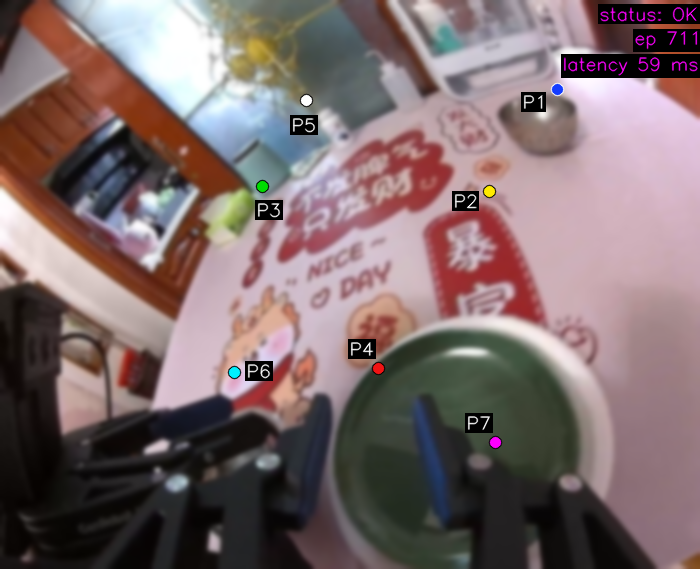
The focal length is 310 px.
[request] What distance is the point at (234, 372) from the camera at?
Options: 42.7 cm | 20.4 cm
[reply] 42.7 cm
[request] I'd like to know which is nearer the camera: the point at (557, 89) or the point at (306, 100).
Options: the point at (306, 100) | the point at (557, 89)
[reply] the point at (557, 89)
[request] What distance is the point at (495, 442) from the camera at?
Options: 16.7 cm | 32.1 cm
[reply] 16.7 cm
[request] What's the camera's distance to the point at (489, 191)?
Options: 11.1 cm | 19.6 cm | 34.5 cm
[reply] 34.5 cm
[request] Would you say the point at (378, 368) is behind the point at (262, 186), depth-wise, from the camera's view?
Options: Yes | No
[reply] No
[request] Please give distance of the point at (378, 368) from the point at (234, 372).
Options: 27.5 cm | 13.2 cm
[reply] 27.5 cm
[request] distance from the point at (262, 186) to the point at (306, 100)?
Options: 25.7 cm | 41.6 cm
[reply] 25.7 cm
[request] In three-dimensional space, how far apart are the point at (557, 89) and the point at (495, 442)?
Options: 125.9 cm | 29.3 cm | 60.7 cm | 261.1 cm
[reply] 60.7 cm
